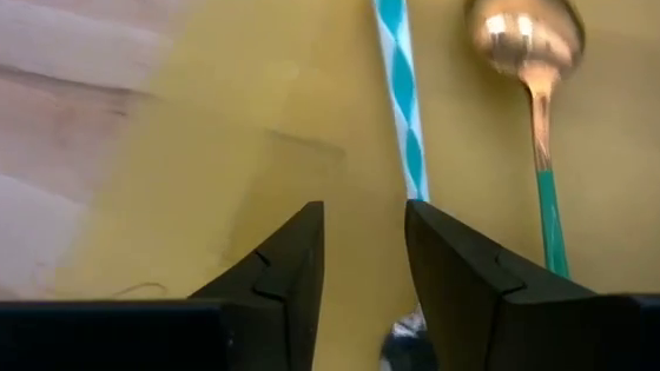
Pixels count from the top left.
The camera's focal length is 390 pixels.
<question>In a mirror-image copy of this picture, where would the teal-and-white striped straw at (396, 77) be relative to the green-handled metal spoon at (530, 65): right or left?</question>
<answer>Right</answer>
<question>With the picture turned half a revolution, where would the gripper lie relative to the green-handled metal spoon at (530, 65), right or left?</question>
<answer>Right</answer>
